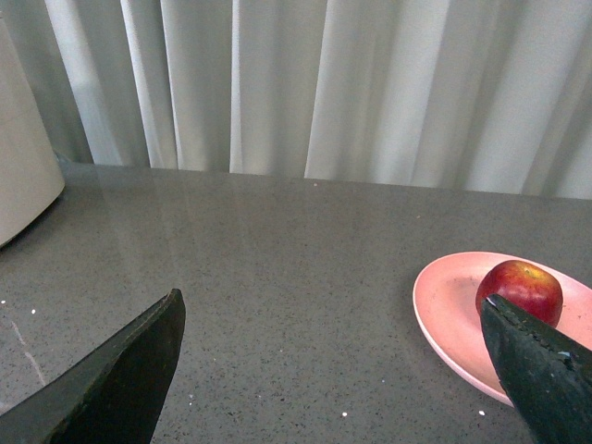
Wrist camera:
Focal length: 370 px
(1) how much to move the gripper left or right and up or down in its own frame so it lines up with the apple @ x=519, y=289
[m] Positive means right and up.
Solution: 0.216, -0.168
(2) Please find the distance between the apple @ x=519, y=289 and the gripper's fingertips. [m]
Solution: 0.344
